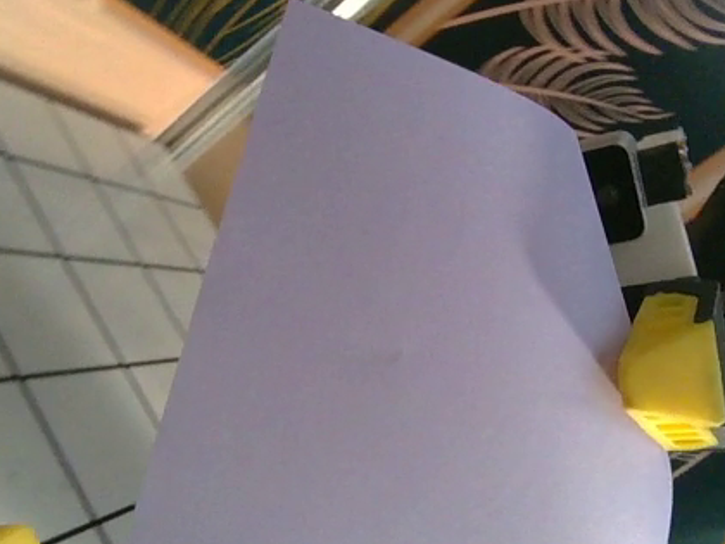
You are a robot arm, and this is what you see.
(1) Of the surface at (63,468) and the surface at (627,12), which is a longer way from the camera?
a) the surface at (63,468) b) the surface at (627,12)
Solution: b
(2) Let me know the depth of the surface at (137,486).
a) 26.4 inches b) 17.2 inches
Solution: b
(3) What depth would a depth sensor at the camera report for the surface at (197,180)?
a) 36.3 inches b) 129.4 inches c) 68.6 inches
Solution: a
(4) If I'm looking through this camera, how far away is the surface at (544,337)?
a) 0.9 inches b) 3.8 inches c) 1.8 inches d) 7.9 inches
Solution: d
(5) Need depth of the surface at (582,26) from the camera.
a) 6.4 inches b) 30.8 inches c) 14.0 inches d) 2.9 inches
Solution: b
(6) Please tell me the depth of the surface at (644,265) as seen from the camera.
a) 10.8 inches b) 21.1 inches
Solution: a
